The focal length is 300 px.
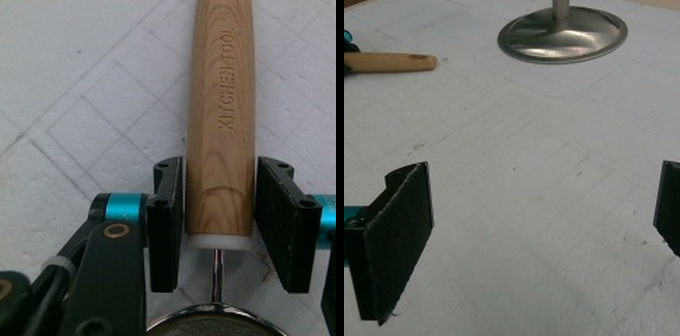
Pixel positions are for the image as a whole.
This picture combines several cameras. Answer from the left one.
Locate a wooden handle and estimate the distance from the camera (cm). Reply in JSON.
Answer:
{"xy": [219, 105], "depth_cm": 8.8}

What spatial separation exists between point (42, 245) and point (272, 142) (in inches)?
3.64

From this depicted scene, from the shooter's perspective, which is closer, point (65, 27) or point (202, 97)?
point (202, 97)

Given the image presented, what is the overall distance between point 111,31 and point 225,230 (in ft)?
0.321

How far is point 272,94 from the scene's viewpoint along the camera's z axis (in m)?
0.116

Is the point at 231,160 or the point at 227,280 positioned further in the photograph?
the point at 227,280

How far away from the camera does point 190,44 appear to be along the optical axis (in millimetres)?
125

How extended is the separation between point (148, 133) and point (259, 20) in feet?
0.218

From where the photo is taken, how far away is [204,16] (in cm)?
10.2

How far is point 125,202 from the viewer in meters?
0.076

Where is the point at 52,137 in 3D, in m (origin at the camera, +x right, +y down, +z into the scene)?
(-0.045, -0.012, 0.122)

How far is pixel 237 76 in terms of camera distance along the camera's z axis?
90mm

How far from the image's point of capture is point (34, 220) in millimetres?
116

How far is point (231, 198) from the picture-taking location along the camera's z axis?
0.264 ft

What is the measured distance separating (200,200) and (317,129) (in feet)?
0.197

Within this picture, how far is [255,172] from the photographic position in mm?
95

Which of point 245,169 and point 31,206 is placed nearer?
point 245,169

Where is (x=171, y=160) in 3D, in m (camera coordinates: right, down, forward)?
(0.001, -0.002, 0.092)
